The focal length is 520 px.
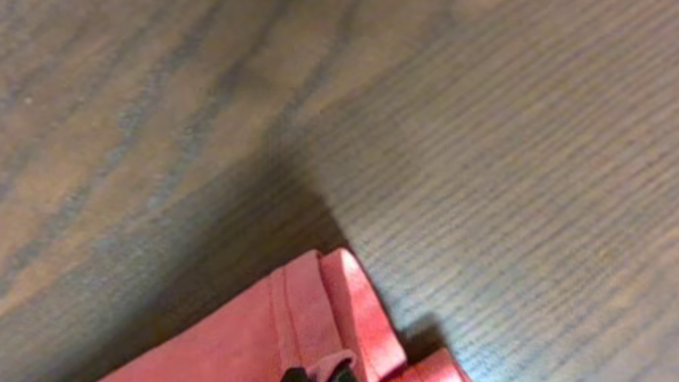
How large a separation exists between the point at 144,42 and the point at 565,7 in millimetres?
149

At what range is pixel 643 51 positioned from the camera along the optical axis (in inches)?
7.39

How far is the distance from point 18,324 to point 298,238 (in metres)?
0.115

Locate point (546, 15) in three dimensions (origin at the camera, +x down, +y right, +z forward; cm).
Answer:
(-6.1, 7.2, 18.6)

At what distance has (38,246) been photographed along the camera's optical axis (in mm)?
188

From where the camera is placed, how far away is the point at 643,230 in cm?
19.3

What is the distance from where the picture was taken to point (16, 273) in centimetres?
18.9

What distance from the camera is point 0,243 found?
0.616 feet

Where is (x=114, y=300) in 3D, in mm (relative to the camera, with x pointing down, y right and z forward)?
(42, -86, 191)

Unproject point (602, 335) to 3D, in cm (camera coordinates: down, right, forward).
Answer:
(5.5, 10.0, 19.6)

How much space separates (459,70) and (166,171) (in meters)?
0.112

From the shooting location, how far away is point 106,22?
0.598 ft

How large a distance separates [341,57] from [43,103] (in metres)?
0.110

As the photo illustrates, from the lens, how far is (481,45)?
0.186 meters

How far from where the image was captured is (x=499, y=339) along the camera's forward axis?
0.195 m

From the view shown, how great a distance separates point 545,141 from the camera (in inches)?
7.47

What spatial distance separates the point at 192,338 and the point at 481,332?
0.110 meters
